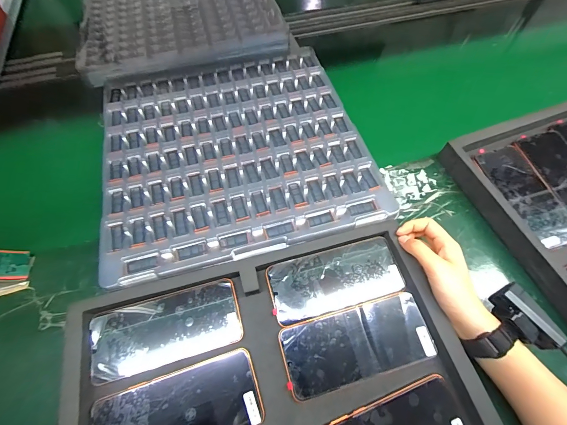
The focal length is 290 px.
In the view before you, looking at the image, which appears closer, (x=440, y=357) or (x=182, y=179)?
(x=440, y=357)

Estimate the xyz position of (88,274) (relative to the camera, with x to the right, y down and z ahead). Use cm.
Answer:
(-27.1, 8.6, 39.9)

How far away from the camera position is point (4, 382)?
350mm

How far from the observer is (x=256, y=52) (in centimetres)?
53.3

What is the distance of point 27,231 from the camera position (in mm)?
922

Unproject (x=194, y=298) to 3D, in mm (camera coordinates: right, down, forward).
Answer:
(-111, 107, 358)

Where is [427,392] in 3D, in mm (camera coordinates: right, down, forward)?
(156, 196, 313)

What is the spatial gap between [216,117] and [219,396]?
0.399 m

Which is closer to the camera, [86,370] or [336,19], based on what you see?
[86,370]

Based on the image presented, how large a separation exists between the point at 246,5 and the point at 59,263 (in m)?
0.581

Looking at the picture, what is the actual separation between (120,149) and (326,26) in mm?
548

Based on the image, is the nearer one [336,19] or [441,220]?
[441,220]

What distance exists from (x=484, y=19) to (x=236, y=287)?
2.010 m

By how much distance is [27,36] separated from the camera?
715 millimetres

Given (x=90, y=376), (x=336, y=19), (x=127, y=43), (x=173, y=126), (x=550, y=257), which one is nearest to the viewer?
(x=90, y=376)

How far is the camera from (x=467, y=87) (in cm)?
190.9

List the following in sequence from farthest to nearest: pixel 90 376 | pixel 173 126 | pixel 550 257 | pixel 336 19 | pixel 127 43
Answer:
1. pixel 336 19
2. pixel 127 43
3. pixel 173 126
4. pixel 550 257
5. pixel 90 376

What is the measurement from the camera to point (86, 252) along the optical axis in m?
0.412

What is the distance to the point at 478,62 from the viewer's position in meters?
1.744

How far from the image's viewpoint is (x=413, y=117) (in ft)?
6.580

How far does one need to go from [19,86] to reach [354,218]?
2.473 ft

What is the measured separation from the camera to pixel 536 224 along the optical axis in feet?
1.340

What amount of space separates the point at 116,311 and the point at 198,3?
605 mm
